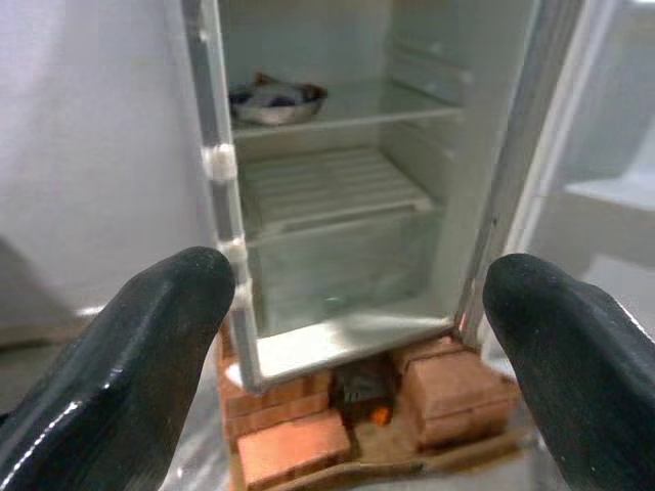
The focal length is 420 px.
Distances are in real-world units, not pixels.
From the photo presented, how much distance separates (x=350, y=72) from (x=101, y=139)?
528 millimetres

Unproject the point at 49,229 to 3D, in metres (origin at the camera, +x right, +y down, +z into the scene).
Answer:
(-0.615, -0.035, 0.910)

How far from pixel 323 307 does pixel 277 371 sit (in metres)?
0.16

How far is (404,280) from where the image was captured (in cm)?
88.8

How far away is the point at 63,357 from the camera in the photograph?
61 millimetres

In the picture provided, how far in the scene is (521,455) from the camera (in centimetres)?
86.3

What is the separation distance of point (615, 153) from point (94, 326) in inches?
24.64

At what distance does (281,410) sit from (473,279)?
454 mm

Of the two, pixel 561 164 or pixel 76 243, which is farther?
pixel 76 243

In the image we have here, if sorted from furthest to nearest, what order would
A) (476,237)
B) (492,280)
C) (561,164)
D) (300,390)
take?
1. (300,390)
2. (476,237)
3. (561,164)
4. (492,280)

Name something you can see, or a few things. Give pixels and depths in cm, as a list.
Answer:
- bowl (275, 100): 59.1 cm

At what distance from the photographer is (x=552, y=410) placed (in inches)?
2.98

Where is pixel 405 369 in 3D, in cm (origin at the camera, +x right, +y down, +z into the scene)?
(15.9, 26.0, 86.9)

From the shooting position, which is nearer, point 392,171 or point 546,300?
point 546,300

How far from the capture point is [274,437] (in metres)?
0.82

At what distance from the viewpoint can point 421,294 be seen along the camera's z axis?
903 mm

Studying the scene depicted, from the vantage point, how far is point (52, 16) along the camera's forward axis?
2.364 feet

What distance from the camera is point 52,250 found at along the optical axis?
0.94m
